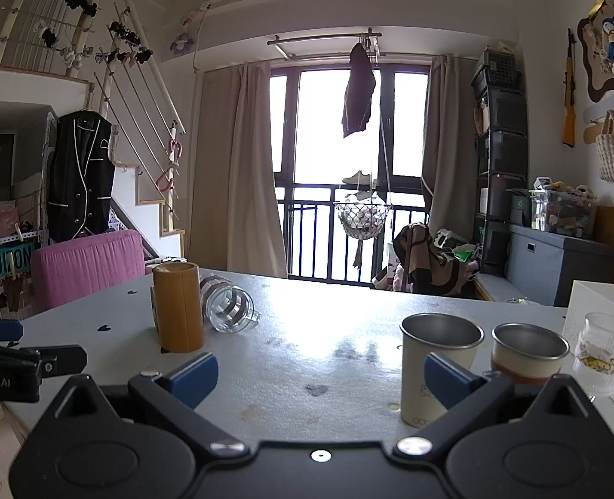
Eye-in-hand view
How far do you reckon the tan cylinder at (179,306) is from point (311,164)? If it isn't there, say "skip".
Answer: 2.56m
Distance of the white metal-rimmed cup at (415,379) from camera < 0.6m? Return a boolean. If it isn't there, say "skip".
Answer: true
